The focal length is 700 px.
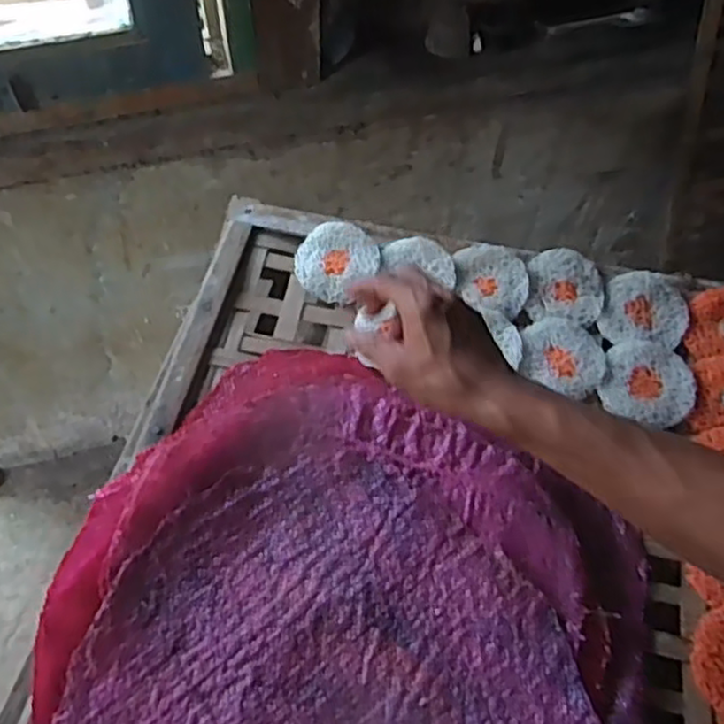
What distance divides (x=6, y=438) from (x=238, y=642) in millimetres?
1093

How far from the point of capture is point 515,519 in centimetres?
55.3

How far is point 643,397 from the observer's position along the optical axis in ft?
1.990

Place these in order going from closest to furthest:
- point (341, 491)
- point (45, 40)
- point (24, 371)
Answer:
point (341, 491), point (45, 40), point (24, 371)

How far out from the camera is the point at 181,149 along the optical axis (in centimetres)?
95.3

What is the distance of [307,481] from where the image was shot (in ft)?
1.835

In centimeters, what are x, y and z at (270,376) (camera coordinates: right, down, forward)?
(-7.8, 1.1, 58.7)

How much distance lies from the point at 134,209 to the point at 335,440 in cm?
60.6

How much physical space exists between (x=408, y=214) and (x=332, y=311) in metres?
0.570

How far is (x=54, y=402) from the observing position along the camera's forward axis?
1327 mm

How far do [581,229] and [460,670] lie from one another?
100.6 centimetres

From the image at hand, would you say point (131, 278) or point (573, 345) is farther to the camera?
point (131, 278)

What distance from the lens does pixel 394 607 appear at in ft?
1.712

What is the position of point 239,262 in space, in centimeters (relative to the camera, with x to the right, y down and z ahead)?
(-11.7, -9.4, 65.5)

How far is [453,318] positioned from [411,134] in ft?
2.144

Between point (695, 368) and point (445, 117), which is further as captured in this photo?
point (445, 117)

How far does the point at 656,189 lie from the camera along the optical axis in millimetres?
1252

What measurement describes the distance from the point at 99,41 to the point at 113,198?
0.724ft

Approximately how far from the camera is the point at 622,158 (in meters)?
1.208

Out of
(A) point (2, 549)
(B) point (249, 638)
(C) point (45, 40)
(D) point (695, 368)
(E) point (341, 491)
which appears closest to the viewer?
(B) point (249, 638)

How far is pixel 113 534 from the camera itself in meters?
0.510

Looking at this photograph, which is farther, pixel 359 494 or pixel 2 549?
pixel 2 549

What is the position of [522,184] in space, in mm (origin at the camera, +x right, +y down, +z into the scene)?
(266, -299, 1190)
